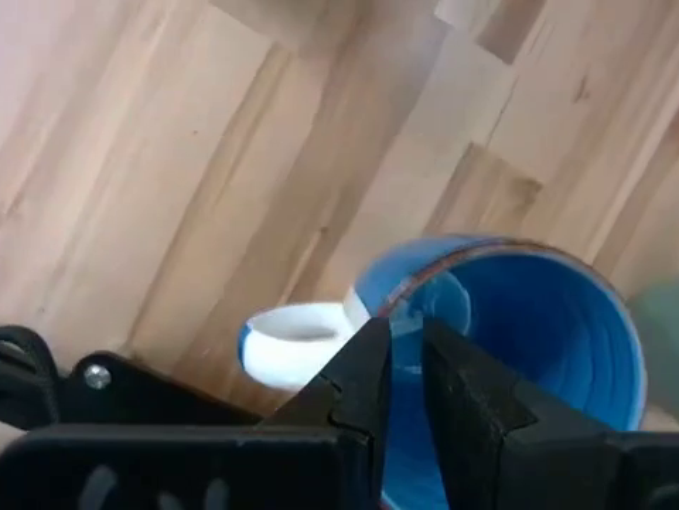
What depth does the camera see the spot at pixel x=173, y=121 at?
[A] 33.6 centimetres
[B] 20.4 centimetres
[C] 7.5 centimetres
[D] 12.4 centimetres
[B] 20.4 centimetres
Distance of the spot at pixel x=55, y=269 from the lens?
[A] 12.4 centimetres
[B] 34.6 centimetres
[C] 7.4 centimetres
[D] 20.7 centimetres
[D] 20.7 centimetres
How far does the camera sit from the spot at pixel x=95, y=224?
[A] 12.8 centimetres
[B] 33.3 centimetres
[C] 53.6 centimetres
[D] 20.6 centimetres
[D] 20.6 centimetres
Estimate the distance between the camera and the spot at pixel x=379, y=218.
[A] 33.9 centimetres
[B] 21.6 centimetres
[B] 21.6 centimetres
What's the z-distance of the spot at pixel x=290, y=159 from the camera?
[A] 40.4 centimetres
[B] 21.0 centimetres
[C] 5.7 centimetres
[D] 10.9 centimetres
[B] 21.0 centimetres
